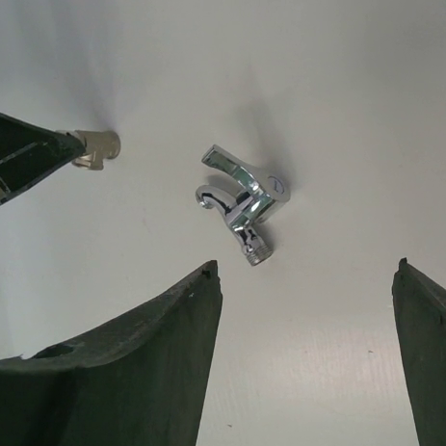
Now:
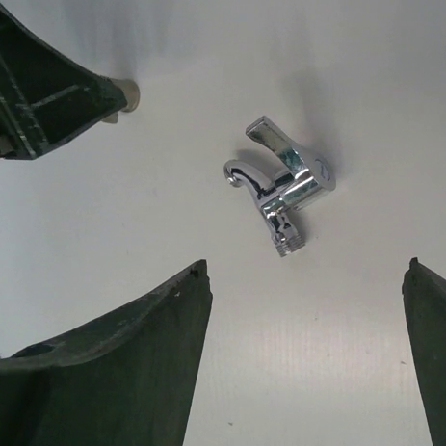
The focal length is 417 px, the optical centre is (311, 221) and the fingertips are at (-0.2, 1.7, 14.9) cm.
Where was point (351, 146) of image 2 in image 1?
[302, 160]
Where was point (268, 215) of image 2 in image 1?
[236, 229]
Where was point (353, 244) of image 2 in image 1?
[314, 248]
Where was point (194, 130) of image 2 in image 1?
[168, 163]
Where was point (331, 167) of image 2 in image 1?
[286, 181]
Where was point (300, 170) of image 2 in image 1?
[253, 187]
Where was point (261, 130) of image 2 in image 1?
[214, 157]
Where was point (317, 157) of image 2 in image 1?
[271, 174]
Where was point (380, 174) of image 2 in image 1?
[330, 183]
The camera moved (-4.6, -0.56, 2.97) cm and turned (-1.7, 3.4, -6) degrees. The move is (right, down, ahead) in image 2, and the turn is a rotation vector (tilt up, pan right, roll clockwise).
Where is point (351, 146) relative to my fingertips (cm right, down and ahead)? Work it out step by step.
Match in image 1: (302, 160)
Lens distortion: small
Without the rotation = (302, 160) rotated by (1.7, -3.4, 6) degrees = (284, 145)
Disparity in x = 284 − 351 = -67 px
Pixels from centre = 284 − 311 = -27 px
Depth = (focal length × move right − pixels from centre × move ahead) ÷ disparity = (417 × (-4.6) − (-27) × 2.97) ÷ (-67) = (-1918.2 − (-80.19)) ÷ (-67) = -1838.01 ÷ (-67) = 27.4 cm
Right of the camera = (x − centre x) × depth ÷ focal length = (351 − 311) × 27.4 ÷ 417 = 2.6 cm
Down from the camera = (y − centre y) × depth ÷ focal length = (146 − 221) × 27.4 ÷ 417 = -4.9 cm
From the fingertips = (right, down, depth) − fingertips = (2.6, -4.9, 27.4) − (-0.2, 1.7, 14.9) = (2.8, -6.6, 12.5) cm
Between the fingers? no
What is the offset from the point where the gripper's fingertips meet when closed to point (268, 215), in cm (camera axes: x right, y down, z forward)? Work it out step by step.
Match in image 1: (236, 229)
Lens distortion: small
Without the rotation = (236, 229) rotated by (1.7, -3.4, 6) degrees = (210, 207)
Disparity in x = 210 − 268 = -58 px
Pixels from centre = 210 − 311 = -101 px
Depth = (focal length × move right − pixels from centre × move ahead) ÷ disparity = (417 × (-4.6) − (-101) × 2.97) ÷ (-58) = (-1918.2 − (-299.97)) ÷ (-58) = -1618.23 ÷ (-58) = 27.9 cm
Right of the camera = (x − centre x) × depth ÷ focal length = (268 − 311) × 27.9 ÷ 417 = -2.9 cm
Down from the camera = (y − centre y) × depth ÷ focal length = (215 − 221) × 27.9 ÷ 417 = -0.4 cm
From the fingertips = (right, down, depth) − fingertips = (-2.9, -0.4, 27.9) − (-0.2, 1.7, 14.9) = (-2.7, -2.1, 13.0) cm
Between the fingers? no
